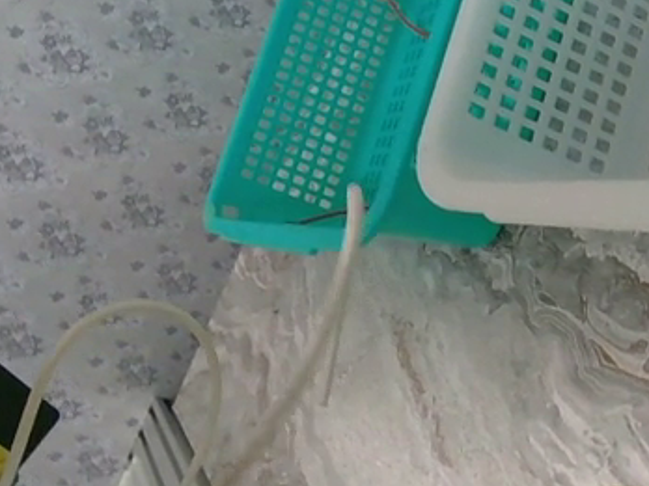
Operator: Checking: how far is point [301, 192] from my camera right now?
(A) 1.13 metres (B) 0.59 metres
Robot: (B)
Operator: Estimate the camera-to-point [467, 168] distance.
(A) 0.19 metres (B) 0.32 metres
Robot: (B)
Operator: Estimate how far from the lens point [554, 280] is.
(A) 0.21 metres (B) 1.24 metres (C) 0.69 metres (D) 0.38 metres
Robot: (D)
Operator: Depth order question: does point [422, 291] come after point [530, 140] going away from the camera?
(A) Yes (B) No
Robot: (A)
